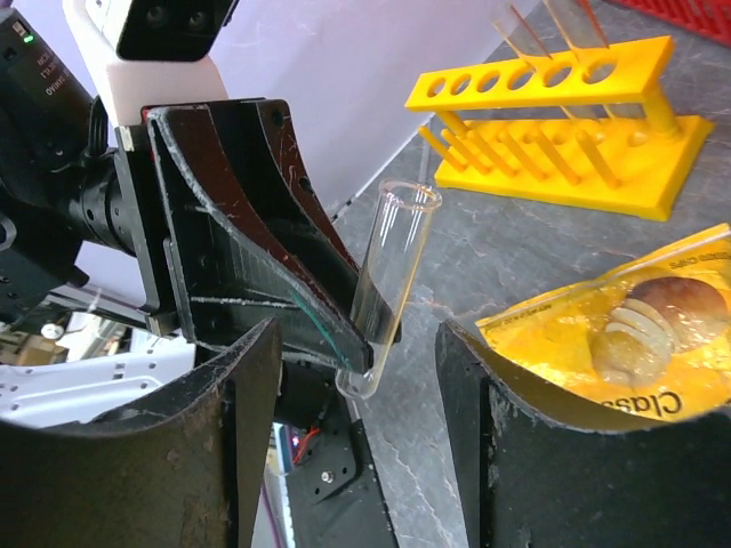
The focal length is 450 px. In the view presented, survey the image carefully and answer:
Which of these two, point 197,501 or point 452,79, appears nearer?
point 197,501

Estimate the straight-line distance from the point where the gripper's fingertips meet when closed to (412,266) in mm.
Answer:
30

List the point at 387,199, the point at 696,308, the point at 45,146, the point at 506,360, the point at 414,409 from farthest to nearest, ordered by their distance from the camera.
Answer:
the point at 414,409 → the point at 696,308 → the point at 45,146 → the point at 387,199 → the point at 506,360

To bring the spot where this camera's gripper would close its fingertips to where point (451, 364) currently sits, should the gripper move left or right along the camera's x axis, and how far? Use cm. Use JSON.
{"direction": "right", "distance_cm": 2.6}

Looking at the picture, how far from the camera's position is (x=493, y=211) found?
0.426 m

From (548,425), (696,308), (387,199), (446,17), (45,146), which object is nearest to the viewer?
(548,425)

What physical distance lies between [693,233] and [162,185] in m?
0.321

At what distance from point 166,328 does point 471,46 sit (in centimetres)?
56.5

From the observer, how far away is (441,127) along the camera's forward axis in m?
0.539

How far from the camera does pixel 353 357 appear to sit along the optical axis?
173mm

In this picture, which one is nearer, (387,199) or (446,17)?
(387,199)

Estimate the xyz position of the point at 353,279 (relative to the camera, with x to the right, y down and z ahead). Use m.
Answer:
(-0.004, 0.002, 0.195)

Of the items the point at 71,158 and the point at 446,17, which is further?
the point at 446,17

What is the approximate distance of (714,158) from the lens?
0.304 meters

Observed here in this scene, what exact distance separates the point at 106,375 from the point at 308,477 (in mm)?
213

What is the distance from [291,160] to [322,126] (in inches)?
17.19

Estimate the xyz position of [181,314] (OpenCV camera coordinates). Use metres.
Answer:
(-0.080, 0.017, 0.195)

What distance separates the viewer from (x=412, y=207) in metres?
0.146

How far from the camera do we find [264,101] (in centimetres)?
19.6

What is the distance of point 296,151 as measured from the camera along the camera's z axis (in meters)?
0.208

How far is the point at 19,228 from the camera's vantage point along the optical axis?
0.751ft

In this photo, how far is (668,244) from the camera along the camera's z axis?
303 millimetres

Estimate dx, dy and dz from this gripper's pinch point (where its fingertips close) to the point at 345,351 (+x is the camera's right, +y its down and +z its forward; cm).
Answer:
(-0.5, 1.2, 2.4)

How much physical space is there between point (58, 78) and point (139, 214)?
0.085 metres

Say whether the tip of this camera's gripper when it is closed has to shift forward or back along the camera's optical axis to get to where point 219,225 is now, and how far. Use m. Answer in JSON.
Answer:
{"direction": "forward", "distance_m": 0.035}

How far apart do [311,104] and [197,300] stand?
46.4cm

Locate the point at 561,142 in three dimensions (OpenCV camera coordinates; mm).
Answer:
(171, -115, 383)
